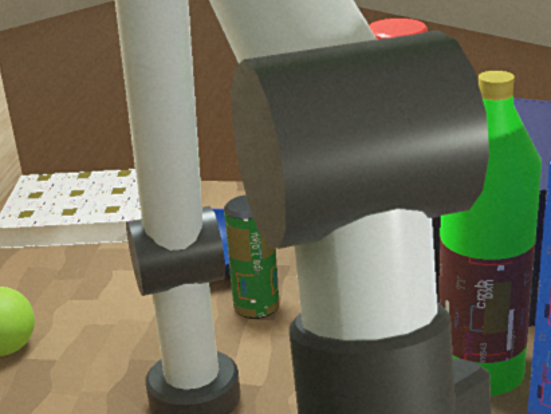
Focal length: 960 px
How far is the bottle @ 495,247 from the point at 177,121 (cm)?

31

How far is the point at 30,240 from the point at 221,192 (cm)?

28

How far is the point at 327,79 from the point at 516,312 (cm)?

62

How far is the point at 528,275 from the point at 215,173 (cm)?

207

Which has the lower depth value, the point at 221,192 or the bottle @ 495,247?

bottle @ 495,247

